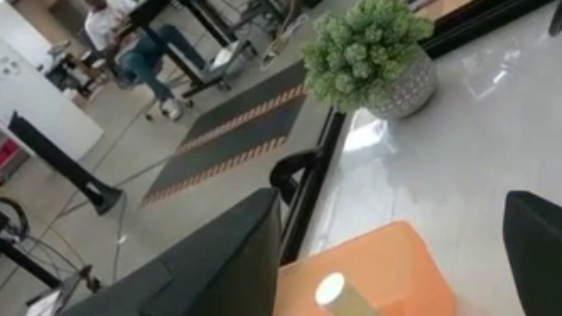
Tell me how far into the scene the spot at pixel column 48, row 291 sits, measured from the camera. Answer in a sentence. The distance from the camera to the spot at pixel column 48, row 291 is 3543 mm.
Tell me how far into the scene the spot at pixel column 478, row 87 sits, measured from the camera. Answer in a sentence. The distance from the camera to the spot at pixel column 478, row 87 is 565 mm.
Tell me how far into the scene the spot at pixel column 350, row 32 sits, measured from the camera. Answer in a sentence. The distance from the camera to the spot at pixel column 350, row 32 is 576 mm.
